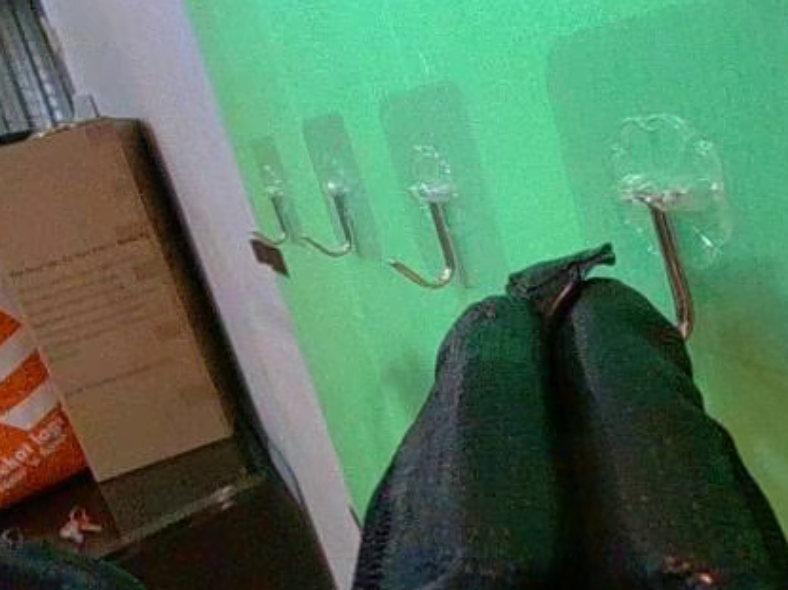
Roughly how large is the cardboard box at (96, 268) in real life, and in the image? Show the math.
Real size ~ 38.8 cm
Edges: (46, 136), (168, 455)
Apparent size = sqrt((168 - 46)**2 + (455 - 136)**2) = 342 px
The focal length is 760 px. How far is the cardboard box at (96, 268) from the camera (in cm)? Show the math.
Depth = focal length * real size / apparent size = 760 * 38.8 / 342 = 86.2 cm
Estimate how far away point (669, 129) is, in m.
0.119
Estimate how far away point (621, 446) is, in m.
0.066
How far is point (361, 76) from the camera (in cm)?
22.9
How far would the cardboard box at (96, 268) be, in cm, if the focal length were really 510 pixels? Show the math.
Depth = focal length * real size / apparent size = 510 * 38.8 / 342 = 57.9 cm
